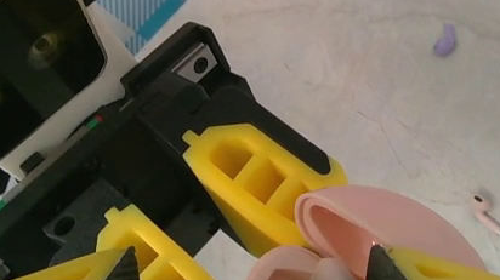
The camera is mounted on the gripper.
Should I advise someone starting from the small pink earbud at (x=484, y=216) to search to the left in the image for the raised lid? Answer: yes
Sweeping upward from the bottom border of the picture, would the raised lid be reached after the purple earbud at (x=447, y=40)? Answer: no
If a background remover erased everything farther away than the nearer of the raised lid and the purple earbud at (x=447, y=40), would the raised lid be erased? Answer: no
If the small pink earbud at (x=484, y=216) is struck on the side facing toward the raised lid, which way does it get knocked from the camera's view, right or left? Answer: right
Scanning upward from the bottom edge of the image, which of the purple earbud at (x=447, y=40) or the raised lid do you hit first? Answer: the raised lid
